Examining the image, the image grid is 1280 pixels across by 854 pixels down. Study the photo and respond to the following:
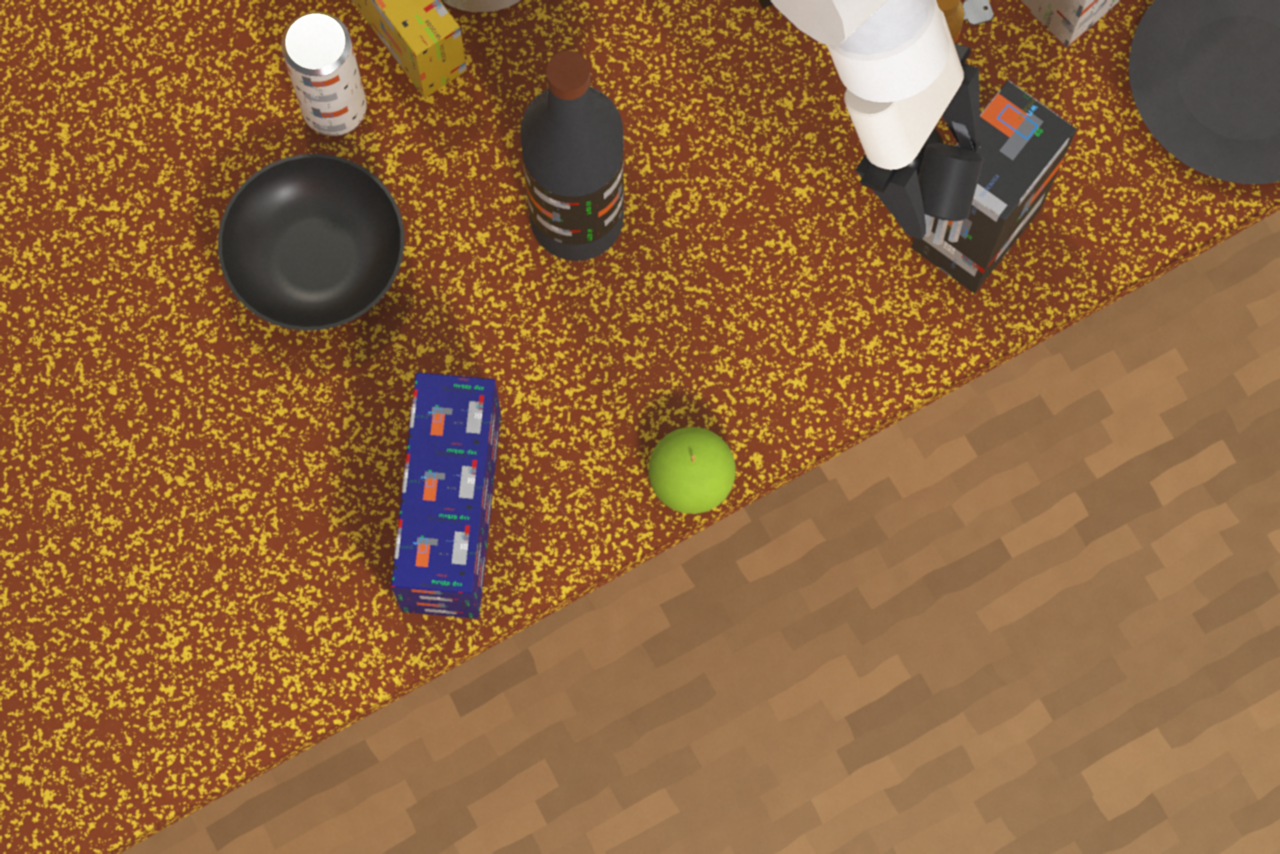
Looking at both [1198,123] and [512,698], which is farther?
[512,698]

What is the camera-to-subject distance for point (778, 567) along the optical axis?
276.2 cm

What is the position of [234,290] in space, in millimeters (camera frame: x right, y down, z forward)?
(-318, -107, 2061)

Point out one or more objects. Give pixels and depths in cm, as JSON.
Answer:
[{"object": "can", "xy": [324, 73], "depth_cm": 200.6}, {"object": "box", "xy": [1004, 185], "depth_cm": 193.5}]

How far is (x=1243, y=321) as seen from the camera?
283.4 cm

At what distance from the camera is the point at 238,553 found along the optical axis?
80.41 inches

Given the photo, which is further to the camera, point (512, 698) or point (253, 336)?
point (512, 698)

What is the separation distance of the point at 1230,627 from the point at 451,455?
3.638ft

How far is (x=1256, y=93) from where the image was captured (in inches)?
84.26

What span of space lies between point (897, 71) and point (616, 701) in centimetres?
126.6

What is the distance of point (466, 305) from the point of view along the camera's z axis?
2.10 meters

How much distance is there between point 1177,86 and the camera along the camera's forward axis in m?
2.14

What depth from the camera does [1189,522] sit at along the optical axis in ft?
9.11

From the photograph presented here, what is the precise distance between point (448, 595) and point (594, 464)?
183mm

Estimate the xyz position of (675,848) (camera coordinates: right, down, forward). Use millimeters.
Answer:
(36, 431, 2686)

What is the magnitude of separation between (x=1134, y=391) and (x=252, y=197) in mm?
1114

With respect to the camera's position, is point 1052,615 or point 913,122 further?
point 1052,615

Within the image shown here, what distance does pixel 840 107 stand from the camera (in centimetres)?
214.0
